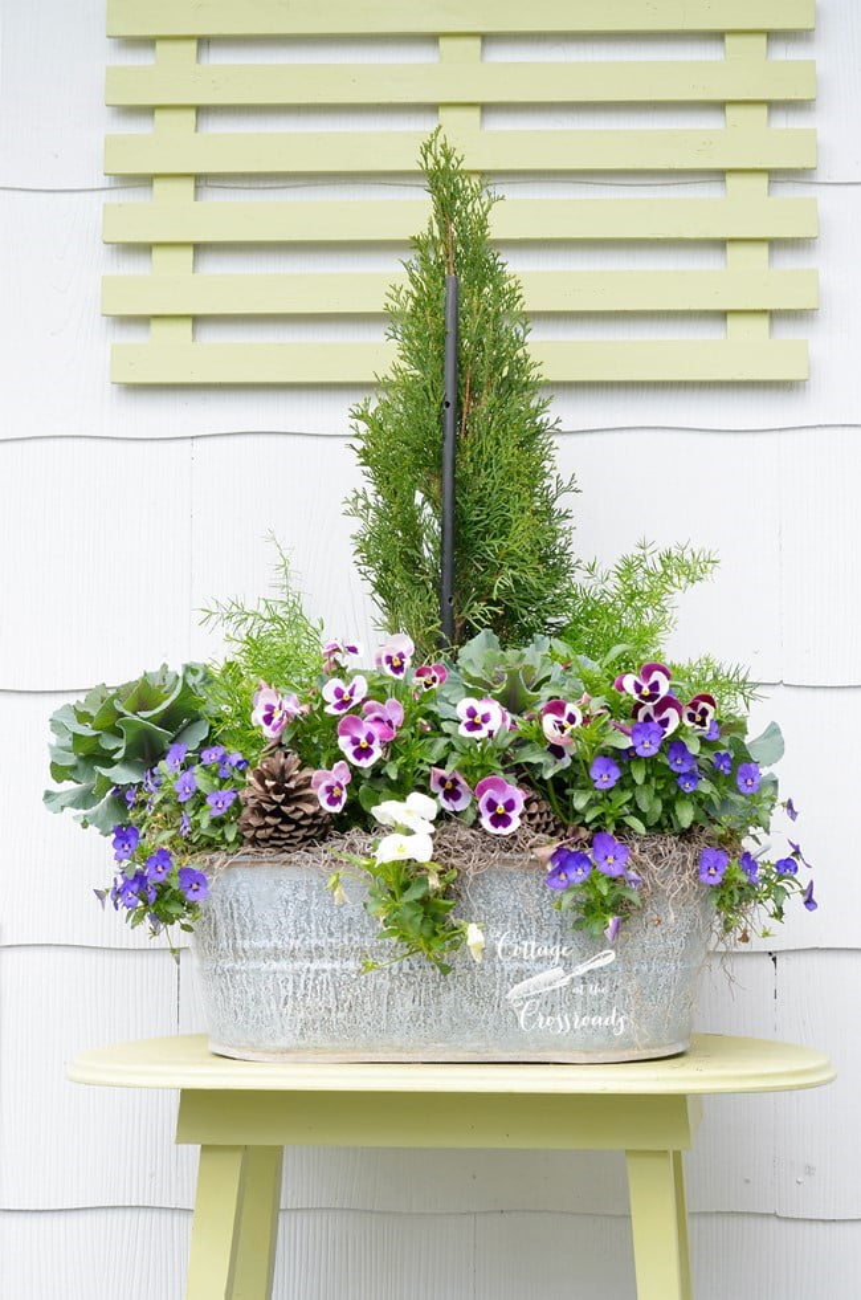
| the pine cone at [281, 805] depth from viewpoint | 1.85 m |
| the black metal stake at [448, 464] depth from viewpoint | 2.03 m |
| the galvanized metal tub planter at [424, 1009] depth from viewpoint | 1.85 m |
